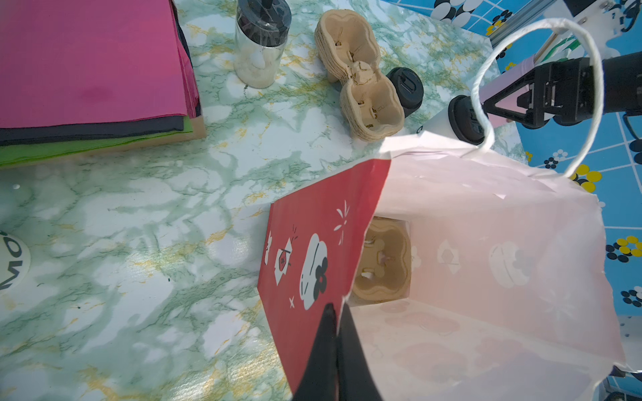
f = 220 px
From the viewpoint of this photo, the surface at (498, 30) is 0.745 m away.
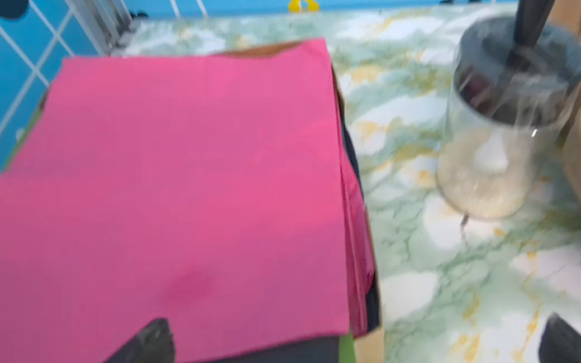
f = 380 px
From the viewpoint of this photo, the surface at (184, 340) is 0.183 m away.
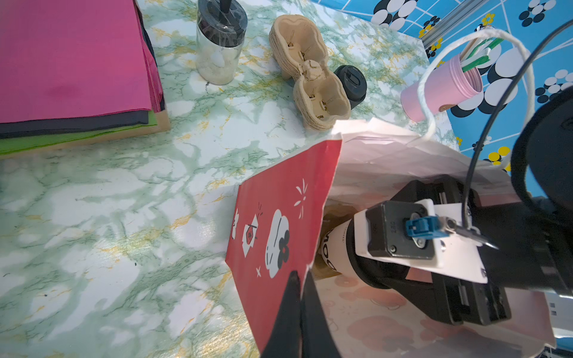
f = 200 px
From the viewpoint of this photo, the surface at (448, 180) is 0.174 m away.
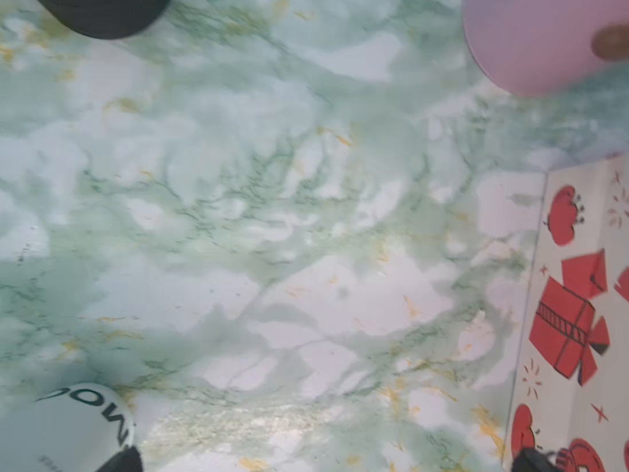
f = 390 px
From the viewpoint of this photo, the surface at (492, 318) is 0.275 m away.
